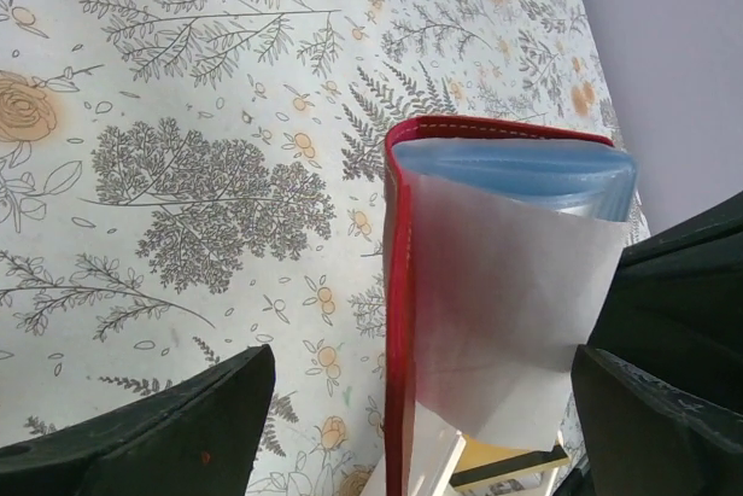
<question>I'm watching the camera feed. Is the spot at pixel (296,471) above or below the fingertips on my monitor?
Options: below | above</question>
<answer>below</answer>
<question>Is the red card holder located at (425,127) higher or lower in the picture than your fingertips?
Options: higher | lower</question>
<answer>higher</answer>
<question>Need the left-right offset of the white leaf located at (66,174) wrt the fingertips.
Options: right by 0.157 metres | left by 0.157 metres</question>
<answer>left by 0.157 metres</answer>
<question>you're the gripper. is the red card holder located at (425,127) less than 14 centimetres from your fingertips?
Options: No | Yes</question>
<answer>Yes</answer>
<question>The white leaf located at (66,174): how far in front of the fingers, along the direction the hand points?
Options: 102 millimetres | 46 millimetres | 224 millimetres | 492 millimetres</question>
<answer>102 millimetres</answer>
